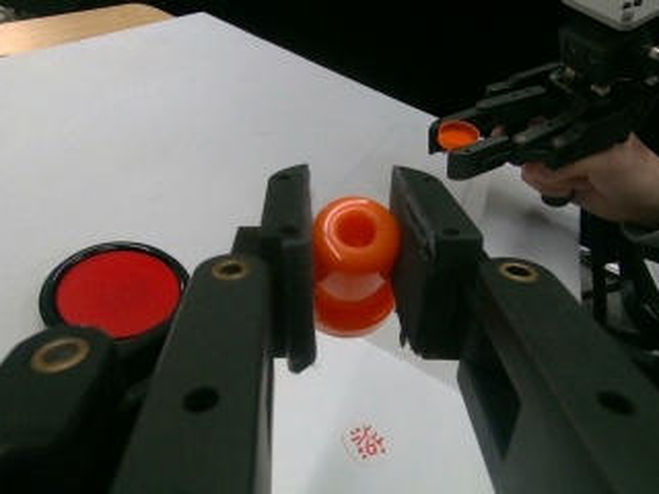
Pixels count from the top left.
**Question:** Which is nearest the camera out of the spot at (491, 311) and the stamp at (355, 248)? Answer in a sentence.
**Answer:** For the spot at (491, 311) versus the stamp at (355, 248), closer to the camera is the spot at (491, 311).

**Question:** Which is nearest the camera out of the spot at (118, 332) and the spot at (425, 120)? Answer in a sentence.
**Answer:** Of the two, the spot at (118, 332) and the spot at (425, 120), the one nearest the camera is the spot at (118, 332).

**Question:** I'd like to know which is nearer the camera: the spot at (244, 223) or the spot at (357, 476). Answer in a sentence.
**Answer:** From the camera's viewpoint, the closer of the spot at (244, 223) and the spot at (357, 476) is the spot at (357, 476).

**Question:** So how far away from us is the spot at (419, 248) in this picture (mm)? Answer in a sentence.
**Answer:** The distance from the camera to the spot at (419, 248) comes out to 84mm.

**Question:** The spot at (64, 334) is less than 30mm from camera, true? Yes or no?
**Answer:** No

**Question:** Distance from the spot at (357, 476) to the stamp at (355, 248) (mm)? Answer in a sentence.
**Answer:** A string stretched from the stamp at (355, 248) to the spot at (357, 476) would measure 140mm.

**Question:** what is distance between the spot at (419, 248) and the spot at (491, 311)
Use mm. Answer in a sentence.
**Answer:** Going straight from the spot at (419, 248) to the spot at (491, 311) covers 19mm.

